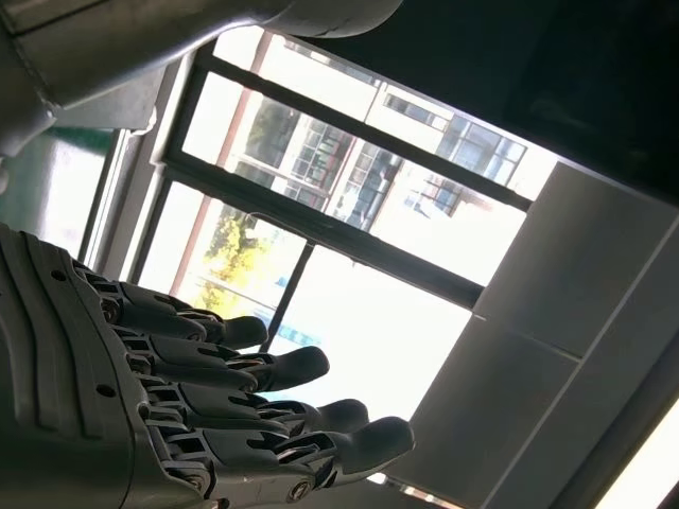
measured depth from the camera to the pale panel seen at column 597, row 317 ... 2.75 m.
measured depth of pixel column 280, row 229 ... 2.95 m.
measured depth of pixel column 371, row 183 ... 2.91 m.
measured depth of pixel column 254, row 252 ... 2.99 m.
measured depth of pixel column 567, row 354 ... 2.81 m.
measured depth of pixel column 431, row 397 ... 2.90 m.
